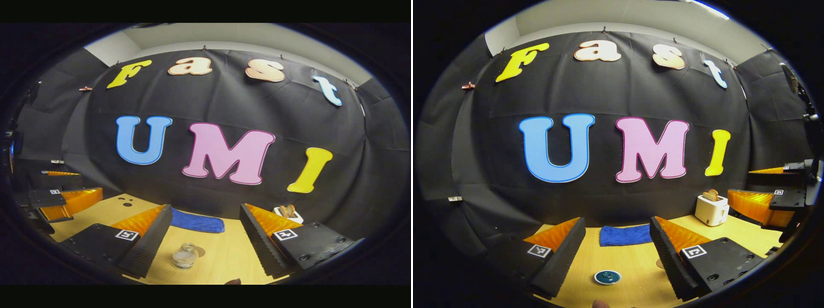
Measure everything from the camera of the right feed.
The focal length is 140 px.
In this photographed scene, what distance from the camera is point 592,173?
560 mm

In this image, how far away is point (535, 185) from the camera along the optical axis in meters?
0.524

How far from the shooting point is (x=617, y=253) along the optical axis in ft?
1.439

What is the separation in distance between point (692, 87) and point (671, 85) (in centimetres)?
14.4

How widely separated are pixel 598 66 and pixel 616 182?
643 mm

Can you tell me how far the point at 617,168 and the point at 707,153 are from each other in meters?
0.484

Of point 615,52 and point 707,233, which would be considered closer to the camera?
point 707,233

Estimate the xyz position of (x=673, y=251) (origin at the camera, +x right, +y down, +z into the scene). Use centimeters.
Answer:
(3.9, 7.7, 6.7)

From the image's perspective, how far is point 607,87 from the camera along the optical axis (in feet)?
1.792

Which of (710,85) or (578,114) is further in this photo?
(710,85)

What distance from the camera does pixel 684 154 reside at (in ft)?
1.975

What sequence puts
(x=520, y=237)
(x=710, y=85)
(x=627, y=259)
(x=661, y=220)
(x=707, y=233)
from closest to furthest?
(x=661, y=220) → (x=627, y=259) → (x=707, y=233) → (x=520, y=237) → (x=710, y=85)

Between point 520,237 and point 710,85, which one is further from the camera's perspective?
point 710,85

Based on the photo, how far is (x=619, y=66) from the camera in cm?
55.8

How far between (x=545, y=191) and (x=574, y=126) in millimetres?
353

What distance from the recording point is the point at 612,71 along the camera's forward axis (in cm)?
55.1

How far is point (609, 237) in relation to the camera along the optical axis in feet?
1.785

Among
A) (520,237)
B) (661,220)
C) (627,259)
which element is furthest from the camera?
(520,237)

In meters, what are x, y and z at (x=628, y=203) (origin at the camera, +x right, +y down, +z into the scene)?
(0.049, 0.267, 0.612)

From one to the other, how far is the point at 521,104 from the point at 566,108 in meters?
0.232

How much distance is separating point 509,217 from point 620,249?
62.9 centimetres

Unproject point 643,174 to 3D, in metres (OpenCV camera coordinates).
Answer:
(0.110, 0.103, 0.588)

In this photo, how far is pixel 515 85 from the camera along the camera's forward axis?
0.461 m
